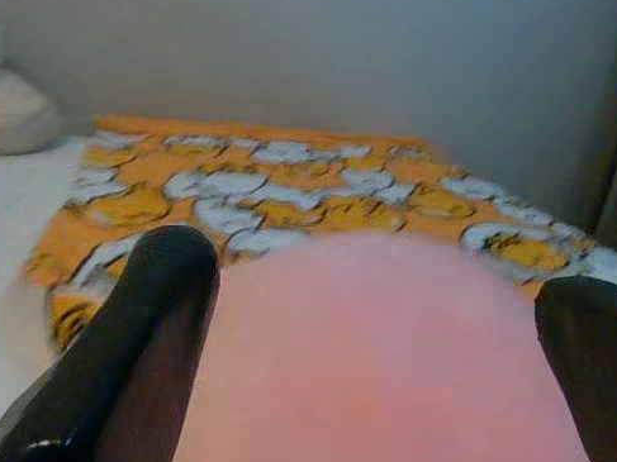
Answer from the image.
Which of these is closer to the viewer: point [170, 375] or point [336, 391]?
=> Point [170, 375].
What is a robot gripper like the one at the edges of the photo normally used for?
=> It is used for grasping and holding objects.
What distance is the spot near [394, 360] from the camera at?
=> Roughly 22.4 cm.
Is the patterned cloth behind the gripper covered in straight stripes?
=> No, the cloth is covered in rounded shapes, not straight stripes.
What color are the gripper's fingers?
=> Black.
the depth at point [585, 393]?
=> Roughly 8.6 cm.
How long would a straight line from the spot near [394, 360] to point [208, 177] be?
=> Roughly 72.4 cm.
